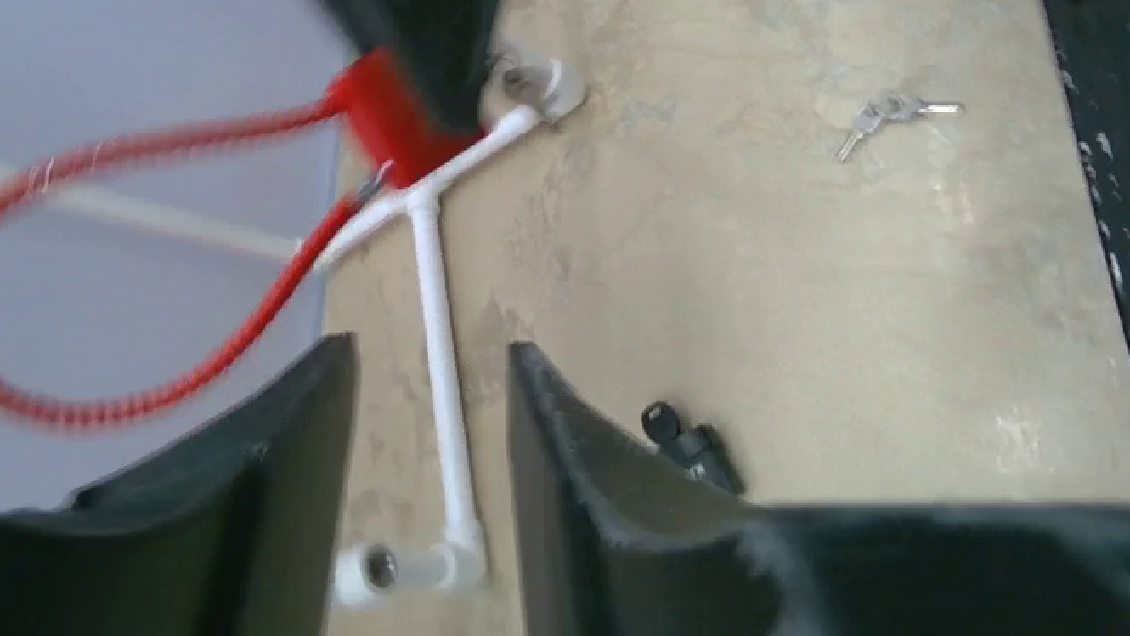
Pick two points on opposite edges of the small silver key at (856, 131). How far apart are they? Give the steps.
Actual span ≈ 3.6 cm
Endpoints: (838, 150), (879, 109)
Span in pixels = √((879 − 838)² + (150 − 109)²) = 58 px
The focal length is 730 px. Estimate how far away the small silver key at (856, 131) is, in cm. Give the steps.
Depth = focal length × actual span / span in pixels = 730 × 3.6 / 58 = 45.3 cm
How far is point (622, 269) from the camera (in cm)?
58.2
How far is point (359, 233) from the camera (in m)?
0.801
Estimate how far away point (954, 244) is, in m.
0.430
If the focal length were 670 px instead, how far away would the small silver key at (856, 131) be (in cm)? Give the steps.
Depth = focal length × actual span / span in pixels = 670 × 3.6 / 58 = 41.6 cm
